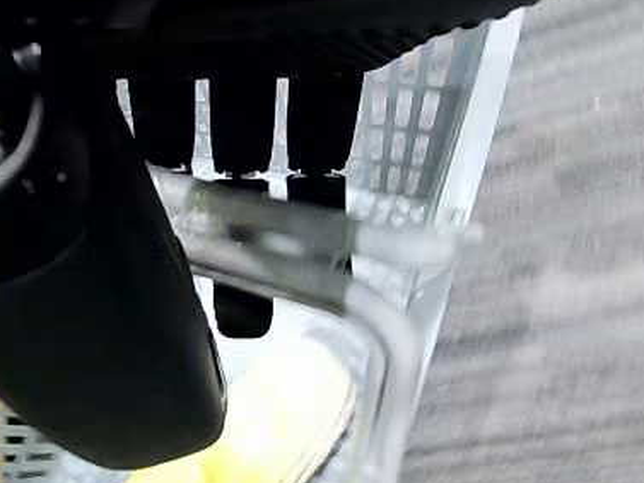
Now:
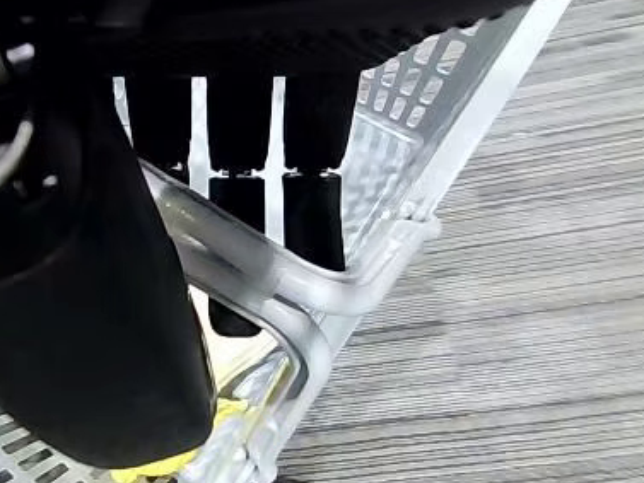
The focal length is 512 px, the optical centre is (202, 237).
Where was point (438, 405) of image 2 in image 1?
[533, 418]
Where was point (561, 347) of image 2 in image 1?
out of view
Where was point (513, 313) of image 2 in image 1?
[610, 308]
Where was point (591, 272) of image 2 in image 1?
out of view
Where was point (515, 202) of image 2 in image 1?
[599, 182]
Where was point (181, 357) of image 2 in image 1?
on the gripper
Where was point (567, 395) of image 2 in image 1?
out of view
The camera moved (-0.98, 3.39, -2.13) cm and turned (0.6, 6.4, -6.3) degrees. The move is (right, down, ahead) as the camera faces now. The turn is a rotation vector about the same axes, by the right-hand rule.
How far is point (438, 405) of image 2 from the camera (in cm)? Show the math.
In image 1: (533, 418)
Lens distortion: small
Corrected for the turn = (533, 418) rotated by (-0.6, -6.4, 6.3) degrees = (438, 443)
Disparity in y = 443 - 405 = 38 px
Pixels from centre = 443 - 237 = 206 px
Depth = (focal length × move down - pixels from centre × move ahead) / disparity = (512 × 3.39 - 206 × (-2.13)) / 38 = (1735.68 - (-438.78)) / 38 = 2174.46 / 38 = 57.2 cm
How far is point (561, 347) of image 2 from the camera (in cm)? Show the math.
In image 1: out of view, so can't triangulate
Depth ≈ 57.1 cm
